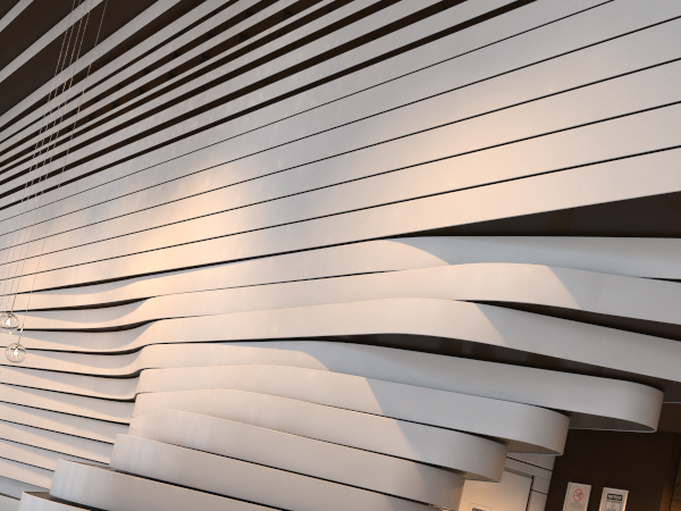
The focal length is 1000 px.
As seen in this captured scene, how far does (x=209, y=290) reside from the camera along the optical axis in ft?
21.5

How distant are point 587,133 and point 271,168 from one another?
8.31 ft

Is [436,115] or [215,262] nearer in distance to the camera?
[436,115]

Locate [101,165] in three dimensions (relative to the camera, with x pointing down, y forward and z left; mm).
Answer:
(-789, 8932, 2106)

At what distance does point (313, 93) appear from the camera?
6.20 m

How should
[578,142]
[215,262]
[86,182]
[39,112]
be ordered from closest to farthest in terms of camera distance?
[578,142]
[215,262]
[86,182]
[39,112]

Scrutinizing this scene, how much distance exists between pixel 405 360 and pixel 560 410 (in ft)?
2.55

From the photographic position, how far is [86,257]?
28.0ft

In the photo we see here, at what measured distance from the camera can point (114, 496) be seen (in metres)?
4.22

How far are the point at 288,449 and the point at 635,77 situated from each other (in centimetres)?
216

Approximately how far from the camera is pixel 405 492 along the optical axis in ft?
15.0

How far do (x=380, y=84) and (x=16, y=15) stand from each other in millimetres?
6034

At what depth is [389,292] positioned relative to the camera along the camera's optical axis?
494 centimetres

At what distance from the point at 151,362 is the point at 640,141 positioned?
3.95 m

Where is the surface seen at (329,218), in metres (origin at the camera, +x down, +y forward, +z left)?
(-0.20, 5.60, 0.06)

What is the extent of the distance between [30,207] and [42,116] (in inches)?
59.6

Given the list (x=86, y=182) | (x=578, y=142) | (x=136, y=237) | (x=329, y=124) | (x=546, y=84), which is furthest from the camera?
(x=86, y=182)

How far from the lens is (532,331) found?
172 inches

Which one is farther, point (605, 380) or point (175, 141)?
point (175, 141)

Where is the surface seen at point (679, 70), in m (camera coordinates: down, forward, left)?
(-0.67, 3.96, -1.26)

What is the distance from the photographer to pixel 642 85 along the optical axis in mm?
4079

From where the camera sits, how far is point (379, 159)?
5388 millimetres
